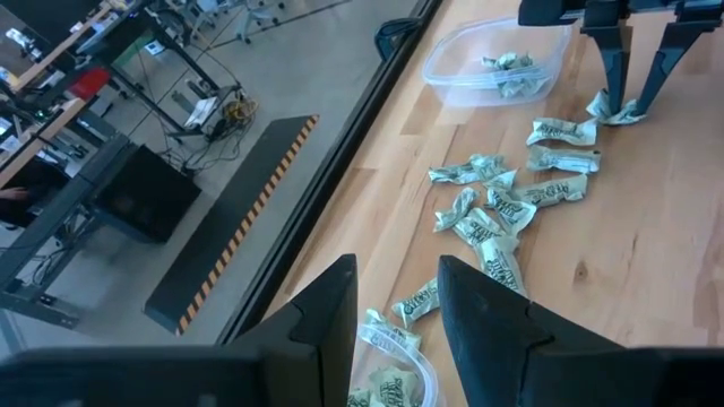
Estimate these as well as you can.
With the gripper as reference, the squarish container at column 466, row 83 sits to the right.
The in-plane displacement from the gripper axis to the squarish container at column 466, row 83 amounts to 9.5 cm to the right and 4.7 cm up.
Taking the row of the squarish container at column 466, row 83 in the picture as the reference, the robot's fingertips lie below it.
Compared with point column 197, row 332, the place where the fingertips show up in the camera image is higher.
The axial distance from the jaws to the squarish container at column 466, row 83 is 30.8 cm.
